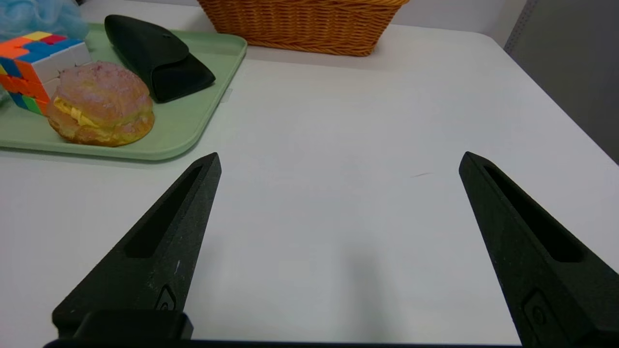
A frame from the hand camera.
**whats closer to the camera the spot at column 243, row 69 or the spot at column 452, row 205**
The spot at column 452, row 205.

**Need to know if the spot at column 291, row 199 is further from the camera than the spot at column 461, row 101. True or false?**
False.

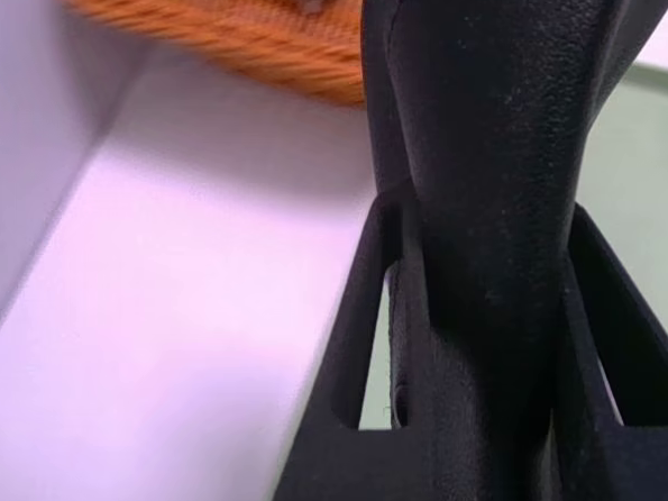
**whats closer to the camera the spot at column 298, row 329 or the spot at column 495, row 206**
The spot at column 495, row 206.

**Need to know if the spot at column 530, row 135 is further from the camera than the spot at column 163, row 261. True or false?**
False.

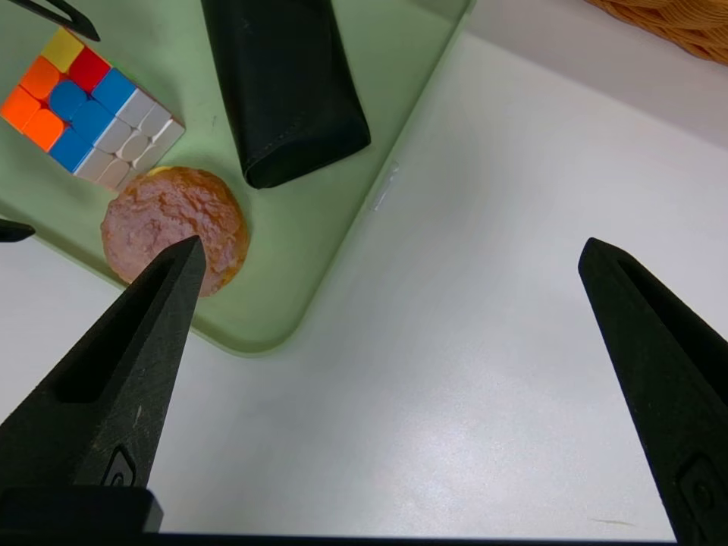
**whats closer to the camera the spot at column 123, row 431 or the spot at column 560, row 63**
The spot at column 123, row 431.

